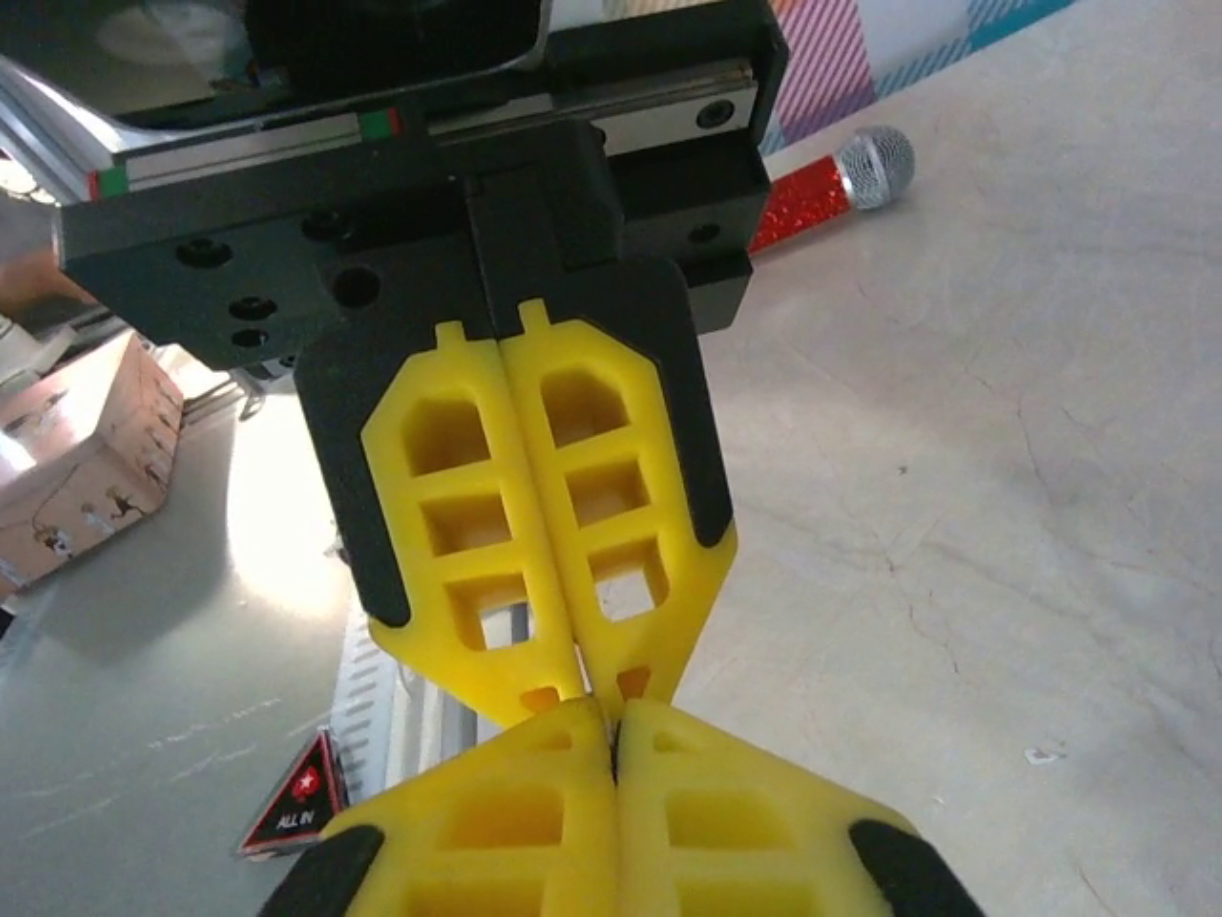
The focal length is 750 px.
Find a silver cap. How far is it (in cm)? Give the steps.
Location: (875, 163)
Edges: (864, 128), (890, 201)
Size in pixels = sqrt((890 - 864)^2 + (201 - 128)^2) = 77 px
Real size ≈ 4.8 cm
Depth = focal length * real size / size in pixels = 750 * 4.8 / 77 = 46.8 cm
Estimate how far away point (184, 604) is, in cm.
53.5
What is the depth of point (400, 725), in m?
0.368
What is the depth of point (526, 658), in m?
0.098
